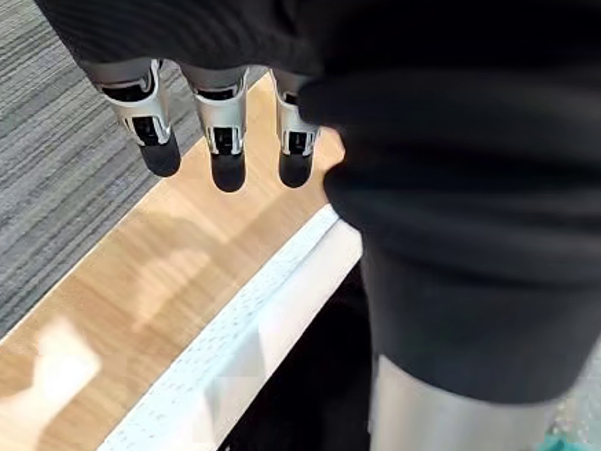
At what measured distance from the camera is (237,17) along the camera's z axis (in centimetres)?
6.5

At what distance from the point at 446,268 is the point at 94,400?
206 mm

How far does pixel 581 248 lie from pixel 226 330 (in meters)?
0.180

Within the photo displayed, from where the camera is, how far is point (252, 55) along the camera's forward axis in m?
0.078

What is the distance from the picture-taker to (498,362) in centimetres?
4.9

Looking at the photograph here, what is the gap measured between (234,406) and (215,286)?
14.6cm

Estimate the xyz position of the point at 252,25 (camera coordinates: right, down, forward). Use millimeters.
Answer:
(-8, -31, 67)

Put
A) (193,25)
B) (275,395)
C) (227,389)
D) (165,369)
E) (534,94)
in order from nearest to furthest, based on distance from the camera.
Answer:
1. (534,94)
2. (193,25)
3. (227,389)
4. (275,395)
5. (165,369)

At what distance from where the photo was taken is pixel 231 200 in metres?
0.284

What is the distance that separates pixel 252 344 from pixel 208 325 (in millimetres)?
129

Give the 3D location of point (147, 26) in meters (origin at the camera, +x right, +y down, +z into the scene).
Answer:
(-0.026, -0.034, 0.072)

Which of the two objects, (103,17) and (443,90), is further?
(103,17)

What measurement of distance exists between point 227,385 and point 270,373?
1.5 cm

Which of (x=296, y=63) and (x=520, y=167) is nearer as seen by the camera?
(x=520, y=167)

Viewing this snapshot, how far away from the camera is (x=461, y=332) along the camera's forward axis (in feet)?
0.164

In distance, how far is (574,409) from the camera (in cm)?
31.1

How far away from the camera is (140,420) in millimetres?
180

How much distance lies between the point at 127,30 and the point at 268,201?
22.0 cm

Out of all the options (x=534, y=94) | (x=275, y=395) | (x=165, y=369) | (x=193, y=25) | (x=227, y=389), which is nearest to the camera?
(x=534, y=94)

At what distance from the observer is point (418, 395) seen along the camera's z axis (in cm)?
5.5

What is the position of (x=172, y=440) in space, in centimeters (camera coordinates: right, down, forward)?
(-3.3, 5.6, 10.1)

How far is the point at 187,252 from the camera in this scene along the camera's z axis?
0.825 feet

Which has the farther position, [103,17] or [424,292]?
[103,17]
